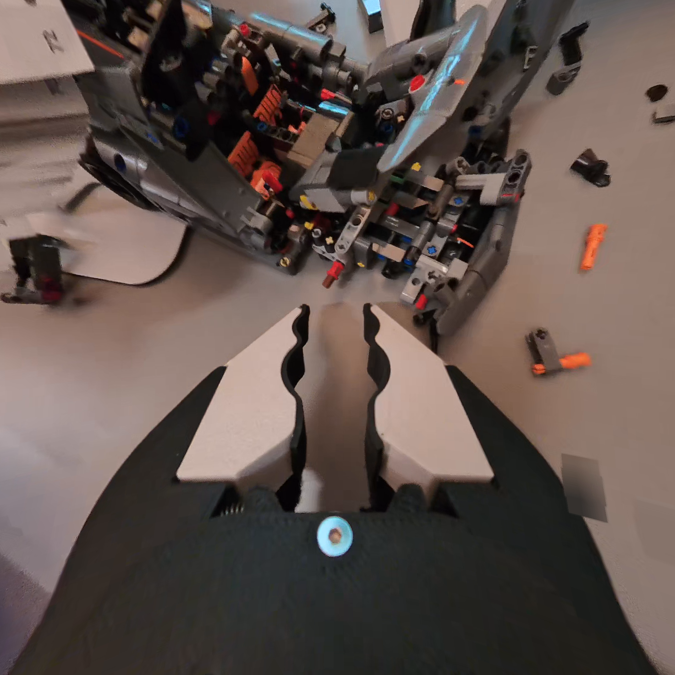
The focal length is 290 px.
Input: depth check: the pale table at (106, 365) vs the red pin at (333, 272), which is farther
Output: pale table
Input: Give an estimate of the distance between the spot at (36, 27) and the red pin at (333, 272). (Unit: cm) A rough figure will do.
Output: 12
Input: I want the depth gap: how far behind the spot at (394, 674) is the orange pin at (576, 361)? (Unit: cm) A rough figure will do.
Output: 10
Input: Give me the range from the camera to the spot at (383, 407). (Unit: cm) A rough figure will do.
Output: 8
